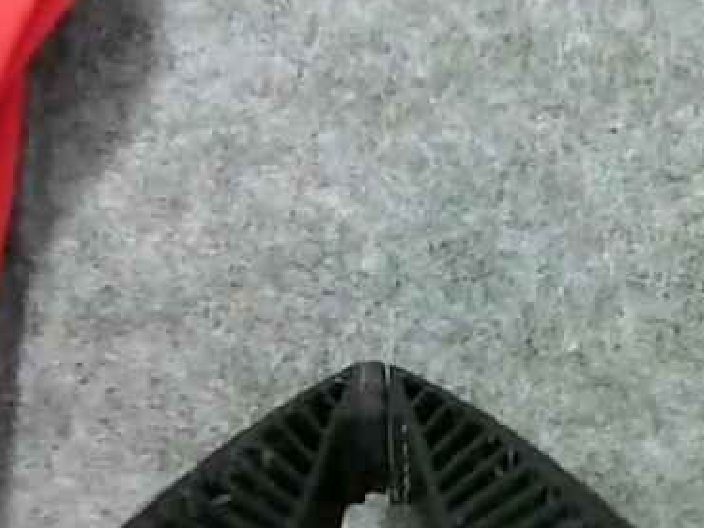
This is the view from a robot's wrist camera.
Is the spot at (450, 155) less than 8 centimetres away from where the picture was taken? -> no
i need the depth for the spot at (154, 228)
No need to be exact. Spell it out. -> fourteen centimetres
Is the spot at (148, 525) more in the foreground than the spot at (383, 500)? -> yes
Looking at this photo, what's the depth of the spot at (620, 71)? No need to be exact. Spell it out. -> twelve centimetres
what is distance of the spot at (295, 349) to the camera
No need to be exact. Spell it out. -> fourteen centimetres
I'd like to know the distance between the spot at (295, 349) and the spot at (383, 500). No need to be exact. Spell it out. -> three centimetres
What distance separates the spot at (653, 412) from the camera? No need to be exact. Spell it out. -> twelve centimetres
